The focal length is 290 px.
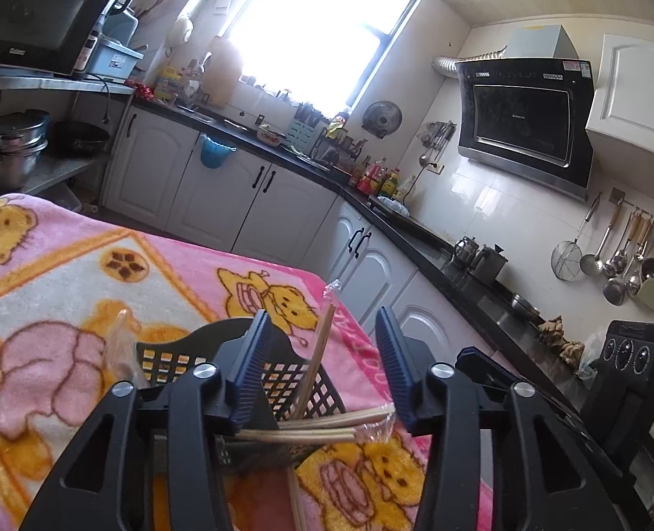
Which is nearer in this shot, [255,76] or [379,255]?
[379,255]

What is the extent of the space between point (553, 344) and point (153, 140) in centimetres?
189.7

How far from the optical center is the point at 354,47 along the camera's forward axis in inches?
67.47

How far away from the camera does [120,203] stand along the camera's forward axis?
1.236 metres

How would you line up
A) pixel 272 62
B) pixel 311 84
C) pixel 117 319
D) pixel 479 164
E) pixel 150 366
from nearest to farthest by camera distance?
pixel 150 366
pixel 117 319
pixel 479 164
pixel 272 62
pixel 311 84

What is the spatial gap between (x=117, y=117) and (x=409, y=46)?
210.4cm

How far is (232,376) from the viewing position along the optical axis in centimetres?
8.1

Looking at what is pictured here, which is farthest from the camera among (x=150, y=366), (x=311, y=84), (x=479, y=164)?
(x=311, y=84)

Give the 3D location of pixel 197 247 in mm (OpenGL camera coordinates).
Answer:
(-273, 37, -561)

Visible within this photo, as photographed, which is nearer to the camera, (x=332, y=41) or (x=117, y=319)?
(x=117, y=319)

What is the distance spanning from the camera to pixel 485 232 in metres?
1.294

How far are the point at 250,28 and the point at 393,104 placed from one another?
3.972 ft

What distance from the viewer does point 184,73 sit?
1.295m

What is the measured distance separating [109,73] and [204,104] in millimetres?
841

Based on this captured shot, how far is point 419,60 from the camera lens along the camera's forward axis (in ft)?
5.793

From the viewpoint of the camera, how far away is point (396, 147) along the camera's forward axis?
2.036 metres

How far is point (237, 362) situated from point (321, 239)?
4.910ft

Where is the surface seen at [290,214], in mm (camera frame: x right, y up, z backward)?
(-201, 281, -1546)

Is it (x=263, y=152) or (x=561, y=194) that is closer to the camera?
(x=561, y=194)

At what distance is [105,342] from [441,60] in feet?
8.254

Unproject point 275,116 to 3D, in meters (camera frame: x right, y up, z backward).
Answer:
(-0.349, 1.019, -1.745)

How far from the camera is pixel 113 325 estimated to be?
0.283 meters

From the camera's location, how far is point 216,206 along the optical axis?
1.410 metres
